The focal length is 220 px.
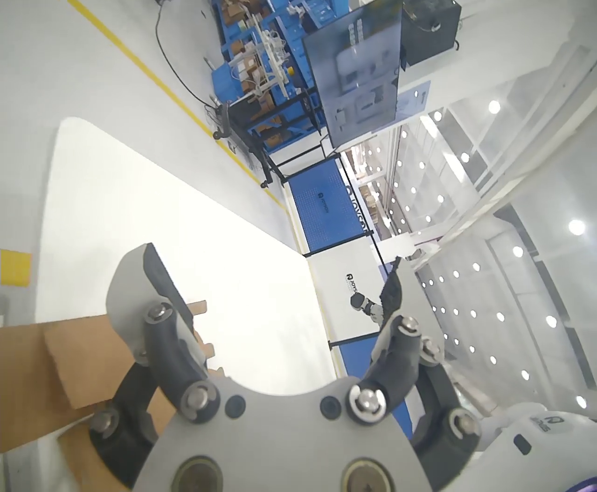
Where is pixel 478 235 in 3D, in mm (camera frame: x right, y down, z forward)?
(4597, -361, 5102)

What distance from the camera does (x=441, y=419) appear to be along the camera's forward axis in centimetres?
6.4

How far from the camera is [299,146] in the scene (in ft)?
11.398

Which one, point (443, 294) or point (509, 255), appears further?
point (443, 294)

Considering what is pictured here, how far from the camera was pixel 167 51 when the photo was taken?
1.786m

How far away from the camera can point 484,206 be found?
4.309 m

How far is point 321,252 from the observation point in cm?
371.5

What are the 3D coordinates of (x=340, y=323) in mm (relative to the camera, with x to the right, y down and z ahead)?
(836, 1110, 3386)

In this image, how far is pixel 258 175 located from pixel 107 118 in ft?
6.735

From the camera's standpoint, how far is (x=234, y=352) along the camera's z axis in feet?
1.192

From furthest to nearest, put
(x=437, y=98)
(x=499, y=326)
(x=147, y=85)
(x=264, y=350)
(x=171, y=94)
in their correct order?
(x=499, y=326), (x=437, y=98), (x=171, y=94), (x=147, y=85), (x=264, y=350)

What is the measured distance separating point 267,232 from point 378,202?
4.989m

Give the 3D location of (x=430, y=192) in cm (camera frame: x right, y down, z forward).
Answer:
(367.4, -146.6, 552.0)

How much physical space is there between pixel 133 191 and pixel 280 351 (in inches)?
17.48

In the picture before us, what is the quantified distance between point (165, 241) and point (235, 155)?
2.430 metres

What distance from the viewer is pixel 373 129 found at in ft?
8.899

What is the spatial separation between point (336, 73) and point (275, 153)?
1754mm

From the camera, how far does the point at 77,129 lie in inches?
8.93

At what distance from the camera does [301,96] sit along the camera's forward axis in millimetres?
2212

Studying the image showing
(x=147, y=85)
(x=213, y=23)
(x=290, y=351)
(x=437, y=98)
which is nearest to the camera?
(x=290, y=351)

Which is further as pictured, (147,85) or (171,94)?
(171,94)

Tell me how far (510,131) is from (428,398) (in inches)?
213.78

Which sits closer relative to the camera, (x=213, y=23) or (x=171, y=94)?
(x=171, y=94)
